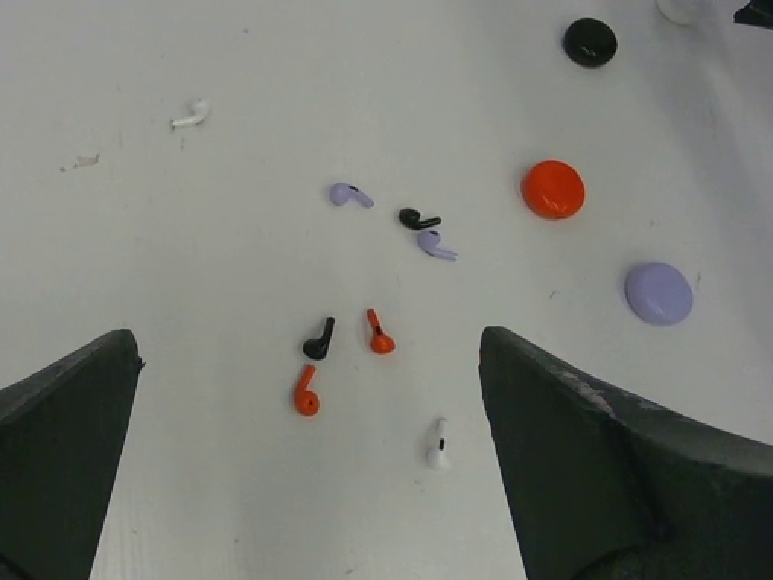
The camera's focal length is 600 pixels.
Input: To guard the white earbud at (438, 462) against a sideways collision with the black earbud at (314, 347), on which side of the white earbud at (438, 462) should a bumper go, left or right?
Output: Left
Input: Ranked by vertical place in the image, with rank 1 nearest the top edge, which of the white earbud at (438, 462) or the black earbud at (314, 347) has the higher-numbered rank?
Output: The white earbud
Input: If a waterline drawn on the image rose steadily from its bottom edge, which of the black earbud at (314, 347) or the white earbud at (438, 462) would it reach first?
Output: The white earbud
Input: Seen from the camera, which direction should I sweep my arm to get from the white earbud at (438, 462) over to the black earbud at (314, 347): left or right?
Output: Left
